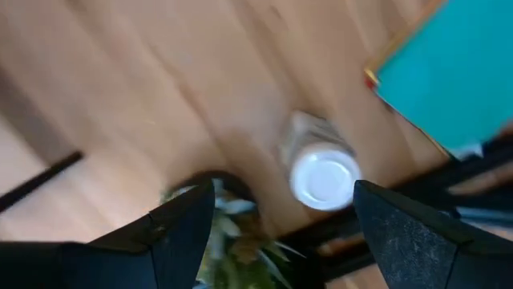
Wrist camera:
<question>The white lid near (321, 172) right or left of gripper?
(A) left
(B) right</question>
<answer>(B)</answer>
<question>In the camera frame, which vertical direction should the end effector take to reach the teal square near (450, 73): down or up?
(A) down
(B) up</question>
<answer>(B)</answer>
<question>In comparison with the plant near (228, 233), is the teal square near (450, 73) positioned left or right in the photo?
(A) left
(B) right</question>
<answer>(B)</answer>
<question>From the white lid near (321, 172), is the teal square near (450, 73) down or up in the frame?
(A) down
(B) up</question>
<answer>(B)</answer>
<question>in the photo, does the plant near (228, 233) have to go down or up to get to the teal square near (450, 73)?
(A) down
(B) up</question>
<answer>(B)</answer>
